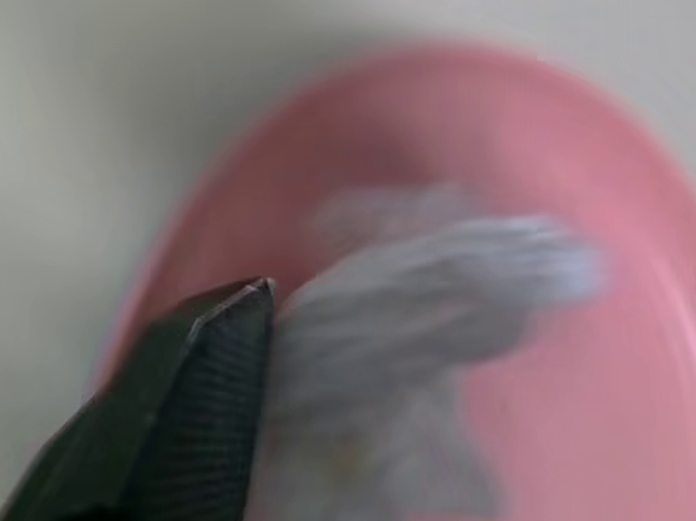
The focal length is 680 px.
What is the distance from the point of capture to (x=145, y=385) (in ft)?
0.219

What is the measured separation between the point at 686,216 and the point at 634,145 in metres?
0.027

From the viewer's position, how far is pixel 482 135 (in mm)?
153

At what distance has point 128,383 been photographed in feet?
0.222

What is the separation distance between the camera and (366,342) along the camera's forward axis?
98 mm

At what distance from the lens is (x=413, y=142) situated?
0.143m

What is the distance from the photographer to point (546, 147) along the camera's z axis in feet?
0.535

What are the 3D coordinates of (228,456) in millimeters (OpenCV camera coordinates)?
(-13, 22, 79)

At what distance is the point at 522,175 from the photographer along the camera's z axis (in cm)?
15.9

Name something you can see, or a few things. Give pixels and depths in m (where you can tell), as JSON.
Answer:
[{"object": "pale wispy scrap", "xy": [408, 340]}, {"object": "pink plate", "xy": [565, 183], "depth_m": 0.166}]

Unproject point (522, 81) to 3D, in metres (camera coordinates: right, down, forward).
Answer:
(0.042, -0.043, 0.159)

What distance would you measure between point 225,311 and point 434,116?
0.083 meters

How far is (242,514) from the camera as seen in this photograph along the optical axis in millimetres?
86
